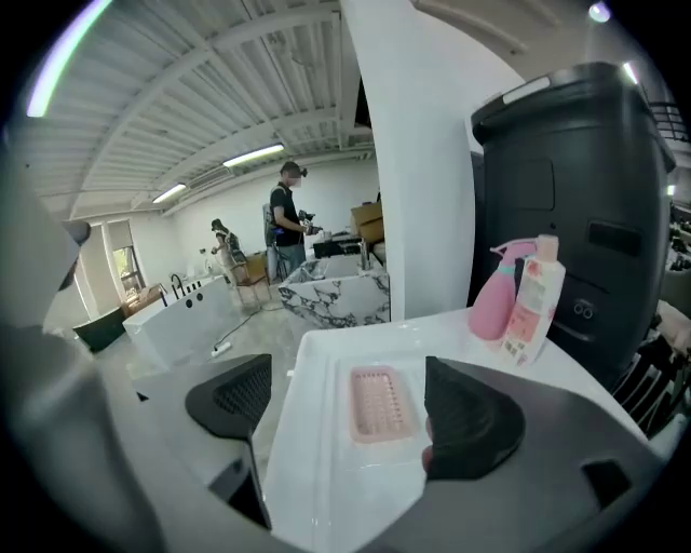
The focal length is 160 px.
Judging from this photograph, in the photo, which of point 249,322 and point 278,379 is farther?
point 249,322

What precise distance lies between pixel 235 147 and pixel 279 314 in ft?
9.92

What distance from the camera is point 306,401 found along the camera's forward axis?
0.21 metres

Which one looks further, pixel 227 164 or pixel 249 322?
pixel 227 164

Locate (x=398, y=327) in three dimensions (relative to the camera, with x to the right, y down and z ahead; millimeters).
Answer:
(109, 104, 327)

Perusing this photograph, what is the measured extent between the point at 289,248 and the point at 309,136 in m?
2.67

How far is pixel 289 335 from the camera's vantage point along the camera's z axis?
5.240ft

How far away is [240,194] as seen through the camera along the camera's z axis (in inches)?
136.42

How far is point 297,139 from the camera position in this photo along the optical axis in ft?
8.62

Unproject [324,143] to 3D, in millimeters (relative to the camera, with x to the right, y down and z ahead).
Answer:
(-492, -2945, 2945)

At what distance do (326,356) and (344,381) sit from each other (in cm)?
6.3

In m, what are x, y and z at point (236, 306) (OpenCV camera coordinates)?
(-1.864, 0.472, 2.448)

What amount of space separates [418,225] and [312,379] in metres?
0.42

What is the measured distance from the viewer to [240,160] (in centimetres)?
229.9

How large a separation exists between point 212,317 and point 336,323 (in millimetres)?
2223

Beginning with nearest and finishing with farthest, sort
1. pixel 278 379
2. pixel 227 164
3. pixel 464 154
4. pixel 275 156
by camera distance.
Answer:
pixel 464 154 < pixel 278 379 < pixel 227 164 < pixel 275 156

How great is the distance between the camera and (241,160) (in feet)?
7.57

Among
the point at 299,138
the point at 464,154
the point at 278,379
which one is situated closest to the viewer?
the point at 464,154

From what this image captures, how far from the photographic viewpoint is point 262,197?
139.58 inches

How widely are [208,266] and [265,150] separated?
352.7 cm

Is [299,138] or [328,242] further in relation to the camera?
[299,138]

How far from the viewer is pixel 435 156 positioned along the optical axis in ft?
1.11

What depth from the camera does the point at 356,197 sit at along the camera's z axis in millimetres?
3790
